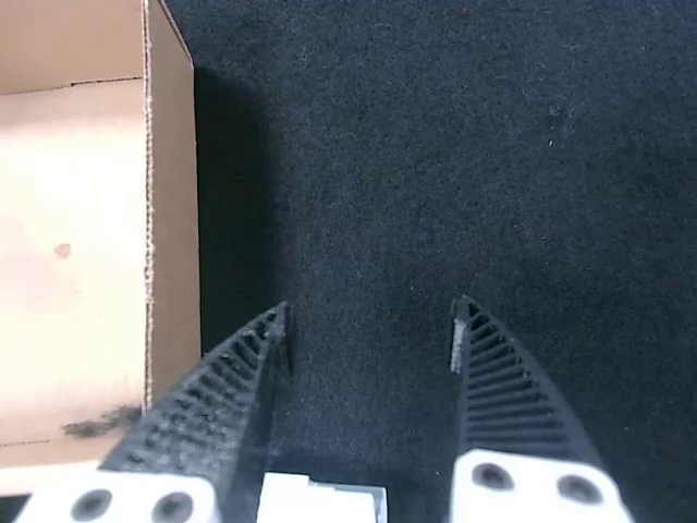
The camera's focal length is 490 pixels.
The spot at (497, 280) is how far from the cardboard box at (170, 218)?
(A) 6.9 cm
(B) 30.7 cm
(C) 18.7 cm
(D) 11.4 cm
D

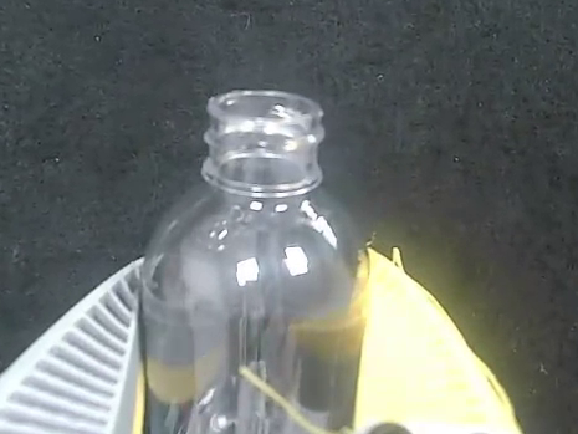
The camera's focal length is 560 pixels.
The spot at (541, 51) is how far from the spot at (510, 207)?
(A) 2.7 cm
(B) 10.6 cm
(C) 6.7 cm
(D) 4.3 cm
C

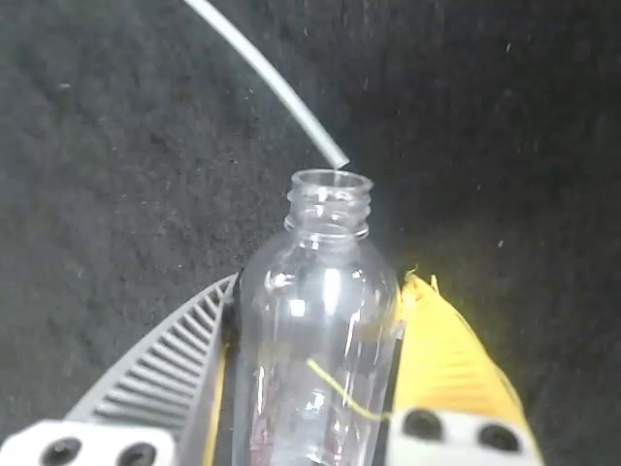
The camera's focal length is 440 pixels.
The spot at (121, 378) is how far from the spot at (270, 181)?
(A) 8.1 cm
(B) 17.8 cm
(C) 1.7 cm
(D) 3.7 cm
A

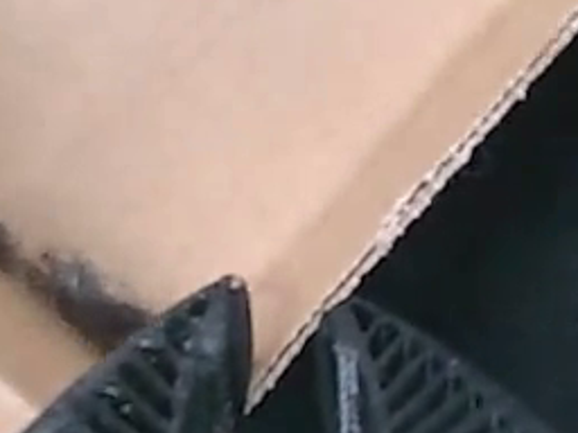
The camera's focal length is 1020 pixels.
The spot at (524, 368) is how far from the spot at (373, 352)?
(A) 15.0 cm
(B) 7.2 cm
B

